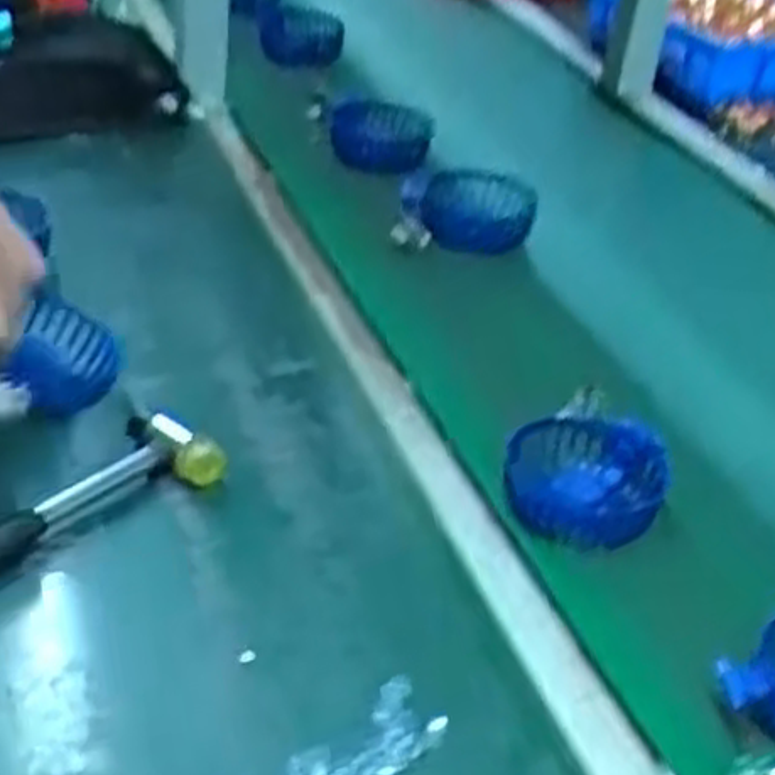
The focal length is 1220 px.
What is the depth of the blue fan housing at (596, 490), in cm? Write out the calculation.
Opposite edges: (502, 480), (669, 480)
Real size ≈ 9.2 cm
Apparent size = 669 - 502 = 167 px
Distance from the camera = focal length · real size / apparent size = 1220 · 9.2 / 167 = 67.2 cm
